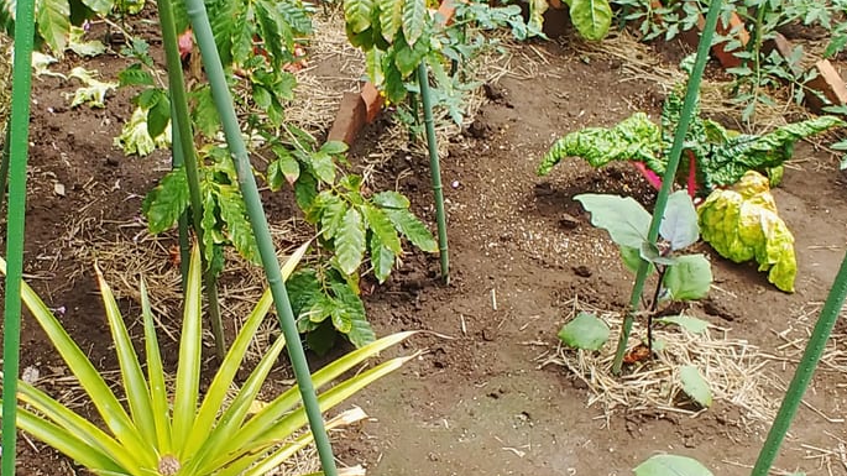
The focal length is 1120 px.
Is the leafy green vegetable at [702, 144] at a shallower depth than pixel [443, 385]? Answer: No.
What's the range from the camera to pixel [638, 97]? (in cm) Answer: Roughly 258.4 cm.
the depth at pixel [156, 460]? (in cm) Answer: Roughly 154.7 cm.
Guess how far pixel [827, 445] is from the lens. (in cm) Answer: Roughly 180.0 cm.
